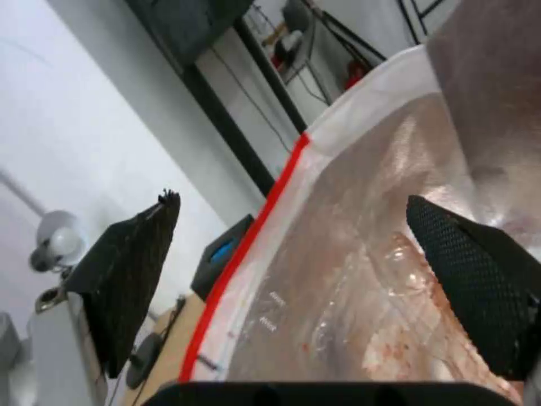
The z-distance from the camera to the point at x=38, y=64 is 661 millimetres.
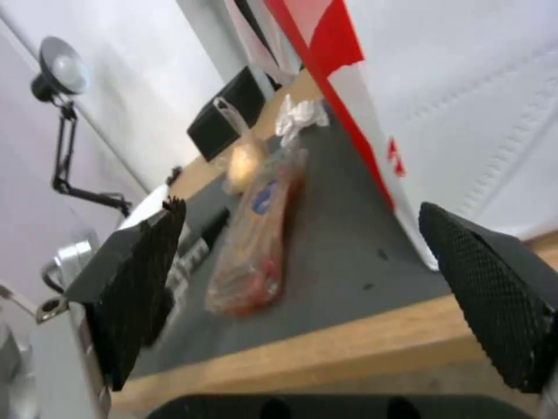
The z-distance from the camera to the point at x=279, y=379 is 270 millimetres.
